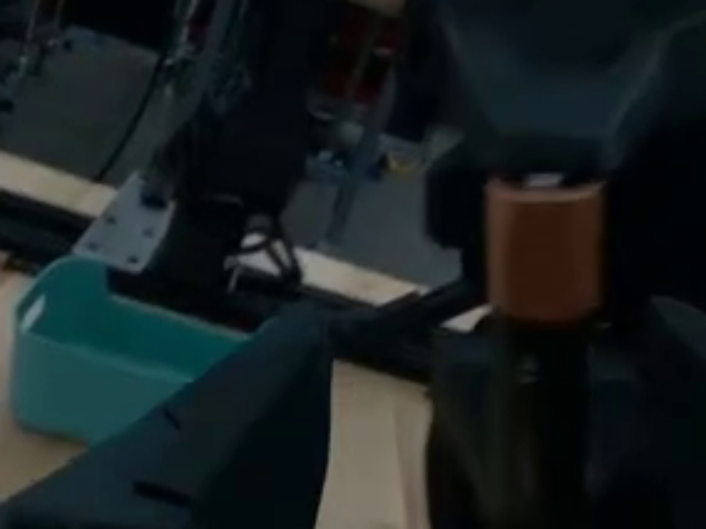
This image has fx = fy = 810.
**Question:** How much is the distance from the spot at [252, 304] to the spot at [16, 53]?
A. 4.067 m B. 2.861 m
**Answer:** B

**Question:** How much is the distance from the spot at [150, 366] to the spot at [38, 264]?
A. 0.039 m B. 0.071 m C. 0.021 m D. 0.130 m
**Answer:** D

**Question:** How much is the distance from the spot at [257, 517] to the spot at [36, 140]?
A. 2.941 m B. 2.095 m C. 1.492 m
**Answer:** A

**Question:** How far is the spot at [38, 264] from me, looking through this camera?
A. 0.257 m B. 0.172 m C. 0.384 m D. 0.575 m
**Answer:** D

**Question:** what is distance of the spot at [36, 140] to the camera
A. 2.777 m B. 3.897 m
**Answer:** A

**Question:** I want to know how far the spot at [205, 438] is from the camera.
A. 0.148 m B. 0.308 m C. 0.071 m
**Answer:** C

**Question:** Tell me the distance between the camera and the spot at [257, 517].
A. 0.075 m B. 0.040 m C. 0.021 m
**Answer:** A

